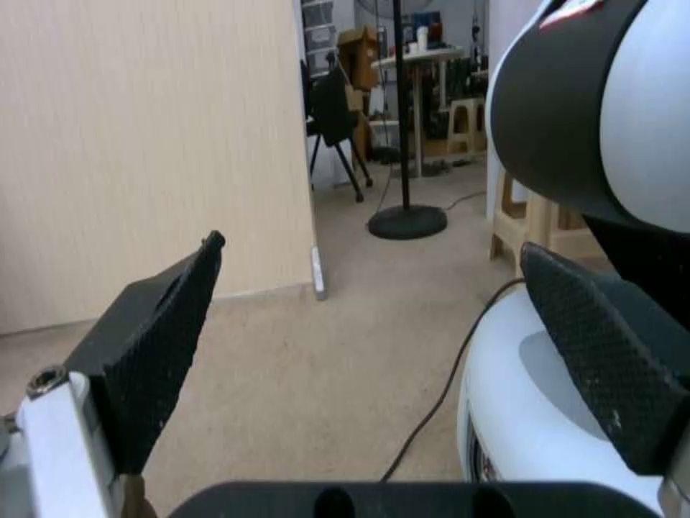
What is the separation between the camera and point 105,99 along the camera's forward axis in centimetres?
109.9

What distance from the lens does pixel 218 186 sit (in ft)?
3.915

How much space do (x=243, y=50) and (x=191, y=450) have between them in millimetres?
896

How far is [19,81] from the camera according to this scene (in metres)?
1.061

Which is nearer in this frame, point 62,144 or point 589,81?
point 589,81

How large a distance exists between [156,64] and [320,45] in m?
3.150

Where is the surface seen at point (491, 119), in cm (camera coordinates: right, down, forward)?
(16.3, -11.7, 39.1)

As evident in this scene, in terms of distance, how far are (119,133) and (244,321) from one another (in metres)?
0.610

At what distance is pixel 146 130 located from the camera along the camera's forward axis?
44.54 inches

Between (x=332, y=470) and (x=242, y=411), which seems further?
(x=242, y=411)

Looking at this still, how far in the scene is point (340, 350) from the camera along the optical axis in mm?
942

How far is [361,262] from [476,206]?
0.842m

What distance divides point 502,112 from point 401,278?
92.4 centimetres

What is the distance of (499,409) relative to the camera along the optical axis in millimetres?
406

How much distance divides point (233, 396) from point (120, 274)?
0.674 m

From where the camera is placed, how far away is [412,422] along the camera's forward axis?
2.303 ft

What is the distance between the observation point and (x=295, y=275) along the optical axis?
1289mm

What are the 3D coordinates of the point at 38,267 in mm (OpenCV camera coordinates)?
(-1043, 23, 1172)

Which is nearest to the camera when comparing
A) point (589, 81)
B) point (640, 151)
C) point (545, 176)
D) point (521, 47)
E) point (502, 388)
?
point (640, 151)

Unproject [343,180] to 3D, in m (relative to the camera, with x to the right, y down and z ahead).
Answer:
(-0.027, -0.461, 2.764)

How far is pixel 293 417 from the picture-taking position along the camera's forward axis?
2.466ft

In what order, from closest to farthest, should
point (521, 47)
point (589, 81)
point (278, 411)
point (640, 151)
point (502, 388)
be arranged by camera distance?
1. point (640, 151)
2. point (589, 81)
3. point (521, 47)
4. point (502, 388)
5. point (278, 411)

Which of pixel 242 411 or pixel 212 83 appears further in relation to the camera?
pixel 212 83
